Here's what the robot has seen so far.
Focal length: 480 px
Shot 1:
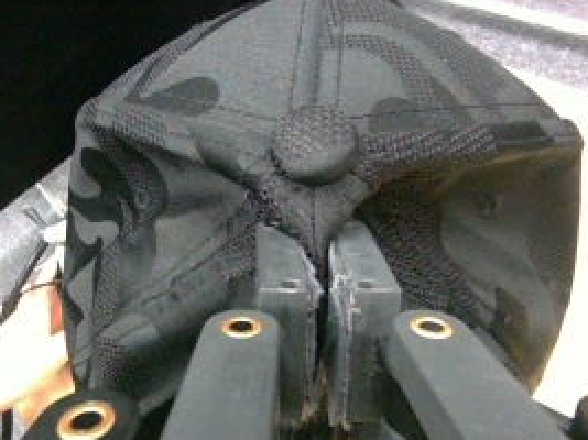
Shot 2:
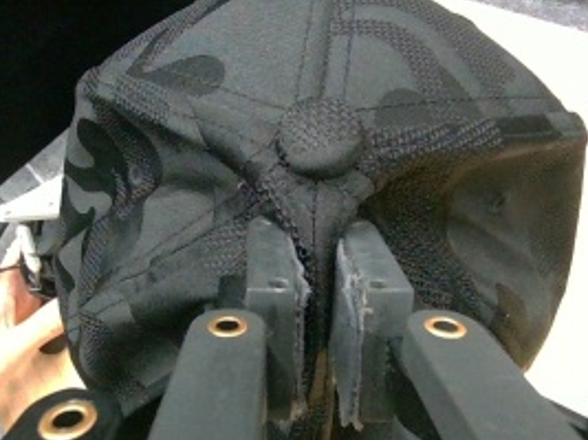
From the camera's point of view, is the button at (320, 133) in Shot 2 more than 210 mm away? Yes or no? No
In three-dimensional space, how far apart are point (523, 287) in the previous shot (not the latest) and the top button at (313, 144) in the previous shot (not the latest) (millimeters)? That's roughly 78 mm.
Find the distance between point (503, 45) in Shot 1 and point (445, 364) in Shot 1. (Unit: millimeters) Looks like 1599 mm.
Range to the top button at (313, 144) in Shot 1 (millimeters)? That's 93 mm.
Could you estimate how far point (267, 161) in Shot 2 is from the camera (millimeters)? I'd say 94 mm.
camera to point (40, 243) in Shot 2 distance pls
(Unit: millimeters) I'd estimate 323 mm.
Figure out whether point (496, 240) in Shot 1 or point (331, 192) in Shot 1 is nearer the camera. Going with point (331, 192) in Shot 1.
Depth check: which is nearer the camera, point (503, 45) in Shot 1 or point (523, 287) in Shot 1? Point (523, 287) in Shot 1, by the look of it.
